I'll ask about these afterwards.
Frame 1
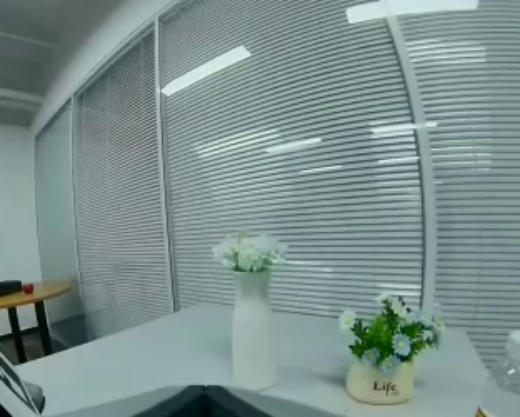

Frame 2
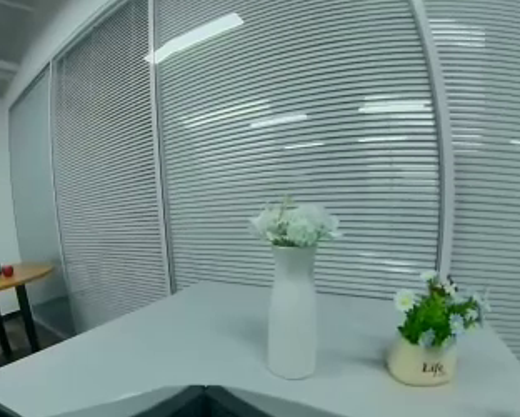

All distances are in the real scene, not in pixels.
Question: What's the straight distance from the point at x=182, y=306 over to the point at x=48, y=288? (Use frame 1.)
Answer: Approximately 1.24 metres

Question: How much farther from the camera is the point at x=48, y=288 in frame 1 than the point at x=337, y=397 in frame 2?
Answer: 1.09 metres

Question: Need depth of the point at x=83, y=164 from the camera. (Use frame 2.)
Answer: Approximately 1.37 metres

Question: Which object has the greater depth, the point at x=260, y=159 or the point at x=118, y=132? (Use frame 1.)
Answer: The point at x=118, y=132

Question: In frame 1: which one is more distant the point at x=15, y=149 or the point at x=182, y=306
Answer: The point at x=15, y=149

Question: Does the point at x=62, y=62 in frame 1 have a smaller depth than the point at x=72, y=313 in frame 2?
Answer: No

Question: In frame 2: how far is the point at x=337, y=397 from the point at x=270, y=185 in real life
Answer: Approximately 0.74 metres

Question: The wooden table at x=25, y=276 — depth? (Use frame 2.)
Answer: Approximately 1.13 metres

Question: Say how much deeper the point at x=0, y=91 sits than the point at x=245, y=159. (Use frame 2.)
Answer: Approximately 0.93 metres

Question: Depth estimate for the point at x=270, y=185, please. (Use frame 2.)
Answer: Approximately 0.97 metres

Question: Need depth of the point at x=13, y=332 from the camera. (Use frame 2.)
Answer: Approximately 1.53 metres

